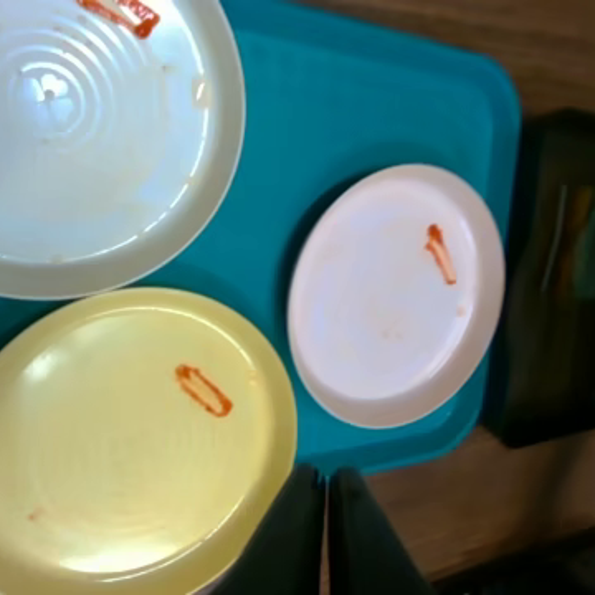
Please report the up or down distance, in the wrist camera image, between the gripper's pointing line and the tray located at (x=357, y=99). Answer in cm. Round it. -> up by 3 cm
Right or left: which way to slide the gripper toward the yellow-green plate located at (x=118, y=438)? -> left
Say whether the arm needs to shift left or right to align with the tray located at (x=357, y=99). -> right
Robot self-check: advance 40 cm in gripper direction; still short of the tray located at (x=357, y=99)? -> no
How much farther forward along the approach axis is the yellow-green plate located at (x=118, y=438) than the fingertips (cm)? Round it. -> ~17 cm
